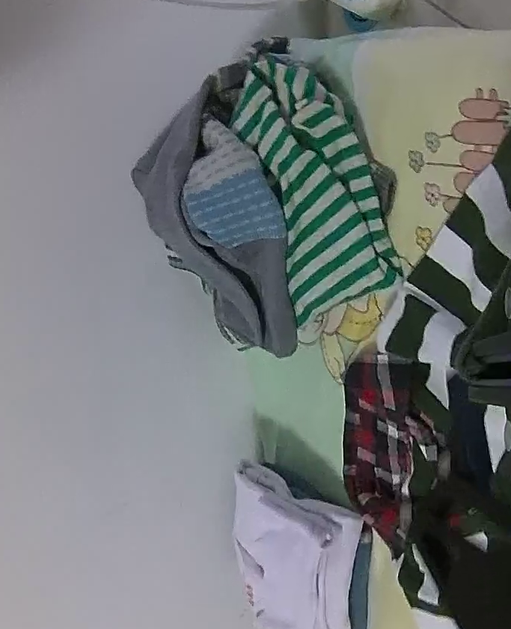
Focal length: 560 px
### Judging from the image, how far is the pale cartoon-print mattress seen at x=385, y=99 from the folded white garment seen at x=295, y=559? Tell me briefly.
Best guess: 0.501 m.

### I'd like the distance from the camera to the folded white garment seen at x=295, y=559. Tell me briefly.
It's 0.603 m away.

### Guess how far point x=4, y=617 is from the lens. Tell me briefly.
The depth is 0.621 m.

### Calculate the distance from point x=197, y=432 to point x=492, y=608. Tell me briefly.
0.588 m

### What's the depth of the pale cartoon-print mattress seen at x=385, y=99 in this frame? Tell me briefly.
Maybe 0.415 m.

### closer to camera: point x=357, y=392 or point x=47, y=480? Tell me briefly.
Point x=357, y=392 is nearer the lens.

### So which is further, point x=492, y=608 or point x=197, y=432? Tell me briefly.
It would be point x=197, y=432.

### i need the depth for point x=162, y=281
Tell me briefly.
0.648 m from the camera.

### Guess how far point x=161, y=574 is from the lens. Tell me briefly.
I'd say 0.740 m.

